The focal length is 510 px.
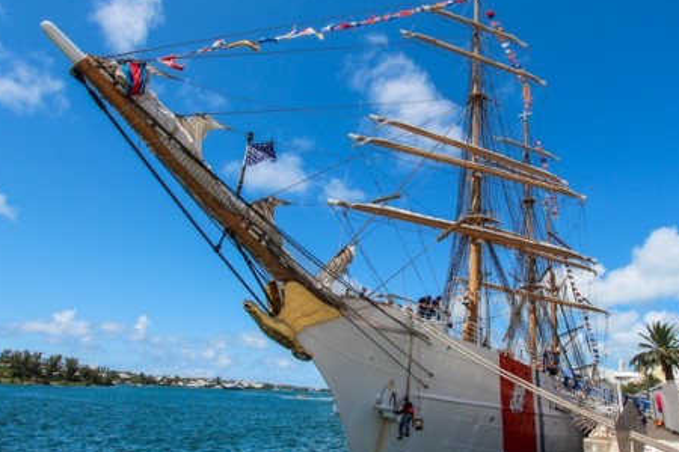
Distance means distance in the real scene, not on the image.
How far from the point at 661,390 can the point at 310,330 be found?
1966 cm

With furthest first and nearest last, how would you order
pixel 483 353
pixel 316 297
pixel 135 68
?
1. pixel 483 353
2. pixel 316 297
3. pixel 135 68

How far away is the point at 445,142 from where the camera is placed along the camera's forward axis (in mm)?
20693

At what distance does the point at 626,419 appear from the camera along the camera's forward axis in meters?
8.36

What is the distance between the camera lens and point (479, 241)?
20198 mm

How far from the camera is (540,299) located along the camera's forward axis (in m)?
26.4

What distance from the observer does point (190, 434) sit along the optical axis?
3277 centimetres

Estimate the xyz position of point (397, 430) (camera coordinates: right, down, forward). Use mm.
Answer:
(1467, 5087, 12464)

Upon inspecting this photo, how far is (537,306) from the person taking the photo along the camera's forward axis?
32391mm

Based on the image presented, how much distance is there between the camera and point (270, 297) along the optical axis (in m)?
12.2

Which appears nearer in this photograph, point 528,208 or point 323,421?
point 528,208

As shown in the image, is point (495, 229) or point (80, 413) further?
point (80, 413)

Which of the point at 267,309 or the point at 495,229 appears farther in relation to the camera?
the point at 495,229

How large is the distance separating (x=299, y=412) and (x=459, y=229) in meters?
63.2

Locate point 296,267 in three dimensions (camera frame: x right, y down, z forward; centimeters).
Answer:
(-94, 94, 1155)

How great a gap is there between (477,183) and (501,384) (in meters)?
9.56

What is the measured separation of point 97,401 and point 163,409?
12005mm

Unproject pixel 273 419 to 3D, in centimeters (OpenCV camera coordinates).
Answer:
(-670, 2029, 5358)

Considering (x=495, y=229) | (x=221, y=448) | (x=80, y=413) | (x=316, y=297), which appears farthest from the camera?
(x=80, y=413)

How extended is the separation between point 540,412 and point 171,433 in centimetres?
2416

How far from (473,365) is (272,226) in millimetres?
7285

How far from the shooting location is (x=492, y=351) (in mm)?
14943

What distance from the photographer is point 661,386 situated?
74.8 feet
